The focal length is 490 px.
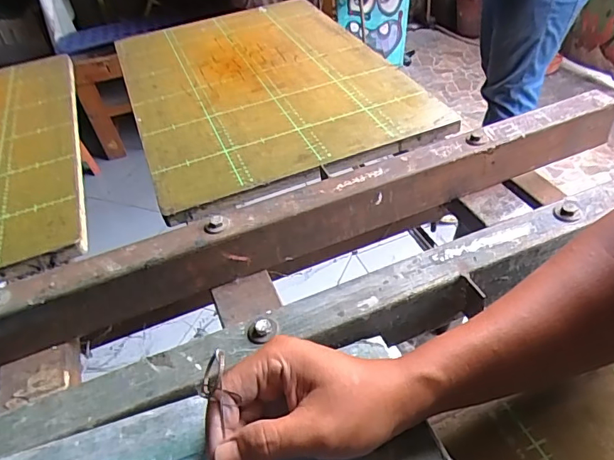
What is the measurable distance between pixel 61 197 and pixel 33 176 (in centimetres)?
7.8

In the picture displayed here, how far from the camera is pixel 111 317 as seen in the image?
1.533 ft

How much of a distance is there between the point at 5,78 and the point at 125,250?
62.5 cm

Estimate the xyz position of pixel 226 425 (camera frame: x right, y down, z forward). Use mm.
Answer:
(-43, 105, 261)

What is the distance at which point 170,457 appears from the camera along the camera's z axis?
1.011 ft

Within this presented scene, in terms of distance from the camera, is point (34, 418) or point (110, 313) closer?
point (34, 418)

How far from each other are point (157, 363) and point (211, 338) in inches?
1.65

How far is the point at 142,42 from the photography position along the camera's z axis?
92.2 cm

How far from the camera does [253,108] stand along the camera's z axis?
2.340ft

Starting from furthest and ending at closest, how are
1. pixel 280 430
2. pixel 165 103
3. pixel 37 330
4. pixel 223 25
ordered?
pixel 223 25 > pixel 165 103 > pixel 37 330 > pixel 280 430

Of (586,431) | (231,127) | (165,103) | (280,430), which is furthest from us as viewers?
(165,103)

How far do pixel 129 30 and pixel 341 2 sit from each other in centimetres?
96.3

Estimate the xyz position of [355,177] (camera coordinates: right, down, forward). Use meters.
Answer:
(0.050, -0.053, 0.500)

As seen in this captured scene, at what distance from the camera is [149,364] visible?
36.1 centimetres

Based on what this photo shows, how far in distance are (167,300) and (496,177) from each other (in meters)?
0.380

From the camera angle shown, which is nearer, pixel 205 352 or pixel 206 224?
pixel 205 352

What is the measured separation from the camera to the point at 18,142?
0.710m

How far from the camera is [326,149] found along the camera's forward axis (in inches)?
24.30

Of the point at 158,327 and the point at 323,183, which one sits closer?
the point at 323,183

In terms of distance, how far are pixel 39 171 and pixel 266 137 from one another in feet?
0.972

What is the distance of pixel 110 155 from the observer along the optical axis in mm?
2312

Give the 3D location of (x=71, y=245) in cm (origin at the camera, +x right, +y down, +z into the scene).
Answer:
(-25.2, 1.7, 53.7)

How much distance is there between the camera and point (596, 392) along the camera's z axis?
34.1 centimetres
